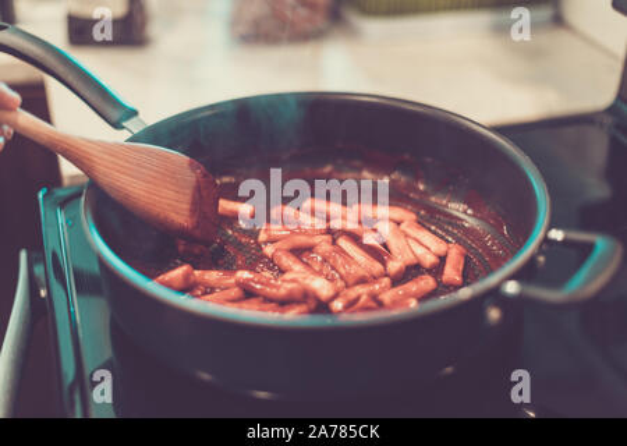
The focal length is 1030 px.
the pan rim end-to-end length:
264 mm
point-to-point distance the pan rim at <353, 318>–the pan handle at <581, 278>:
136 mm
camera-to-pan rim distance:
588 mm
